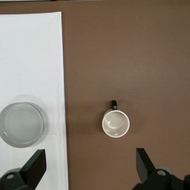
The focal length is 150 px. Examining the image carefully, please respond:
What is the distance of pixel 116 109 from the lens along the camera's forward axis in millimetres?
556

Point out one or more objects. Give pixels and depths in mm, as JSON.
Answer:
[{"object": "mug", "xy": [116, 123], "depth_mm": 586}]

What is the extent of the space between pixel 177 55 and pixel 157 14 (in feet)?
0.573

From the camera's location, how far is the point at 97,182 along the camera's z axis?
0.622 m

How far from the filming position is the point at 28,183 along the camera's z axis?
0.116 m

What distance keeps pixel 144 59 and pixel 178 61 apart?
12.9cm

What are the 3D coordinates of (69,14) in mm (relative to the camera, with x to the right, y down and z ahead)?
(-98, -312, 591)

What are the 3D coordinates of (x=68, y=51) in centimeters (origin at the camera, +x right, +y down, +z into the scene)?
(-10.3, -17.0, 59.9)

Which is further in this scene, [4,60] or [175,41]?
[4,60]

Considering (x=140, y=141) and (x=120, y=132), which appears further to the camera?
(x=140, y=141)

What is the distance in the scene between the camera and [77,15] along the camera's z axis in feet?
1.934

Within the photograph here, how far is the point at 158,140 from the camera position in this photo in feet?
1.957

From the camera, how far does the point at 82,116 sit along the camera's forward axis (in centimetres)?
61.1

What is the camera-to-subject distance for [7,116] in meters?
0.621

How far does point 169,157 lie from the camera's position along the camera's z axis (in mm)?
597

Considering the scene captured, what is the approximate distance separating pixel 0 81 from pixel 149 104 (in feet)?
1.957

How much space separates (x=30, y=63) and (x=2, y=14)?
0.221m
